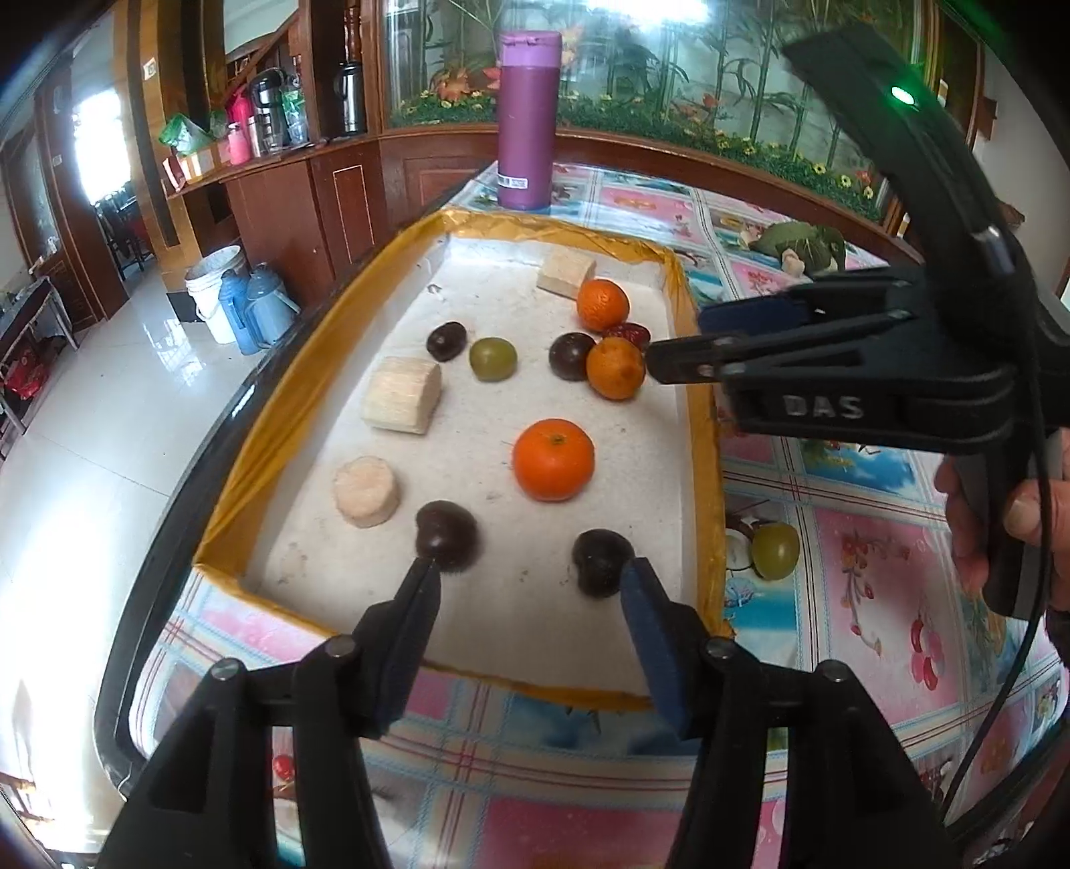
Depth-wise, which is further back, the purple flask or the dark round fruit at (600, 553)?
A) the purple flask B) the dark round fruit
A
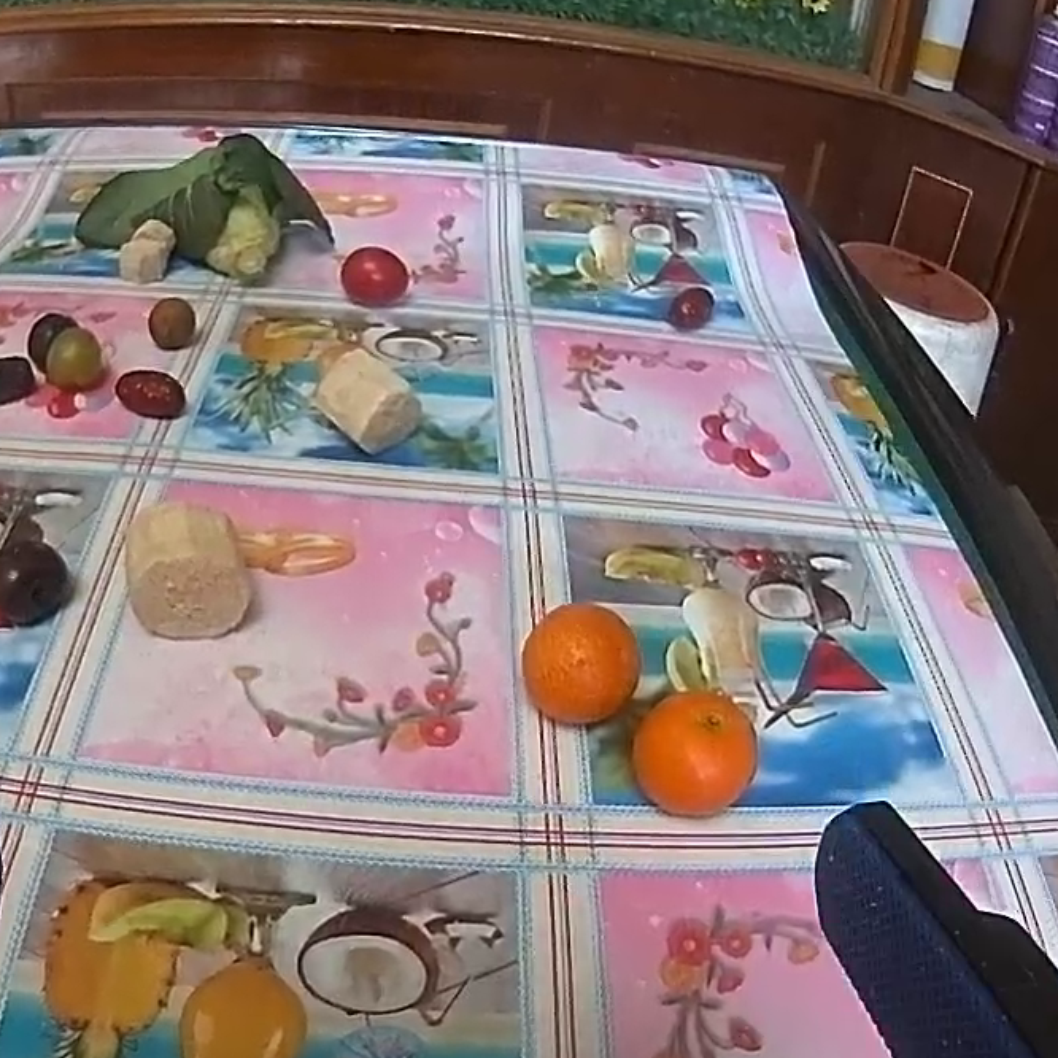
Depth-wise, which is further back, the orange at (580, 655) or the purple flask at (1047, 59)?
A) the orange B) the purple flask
B
